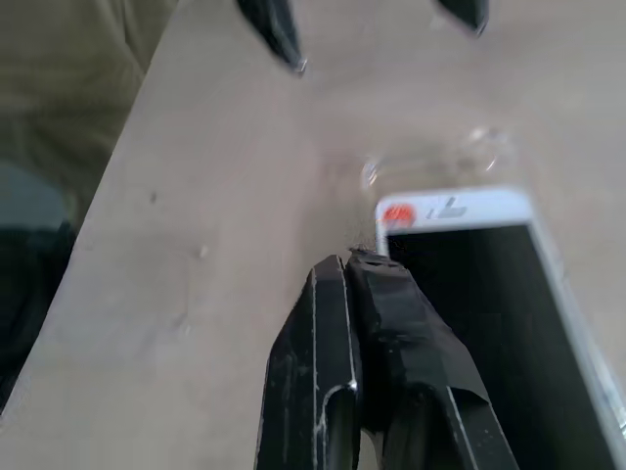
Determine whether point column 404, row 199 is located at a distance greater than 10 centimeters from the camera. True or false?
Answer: true
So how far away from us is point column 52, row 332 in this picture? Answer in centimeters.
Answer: approx. 15.1 centimeters
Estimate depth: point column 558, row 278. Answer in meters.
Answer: approx. 0.123 meters
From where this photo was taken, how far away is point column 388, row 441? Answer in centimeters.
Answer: approx. 6.0 centimeters
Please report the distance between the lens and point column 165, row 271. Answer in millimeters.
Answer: approx. 155 millimeters
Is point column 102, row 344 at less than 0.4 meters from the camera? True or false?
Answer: true
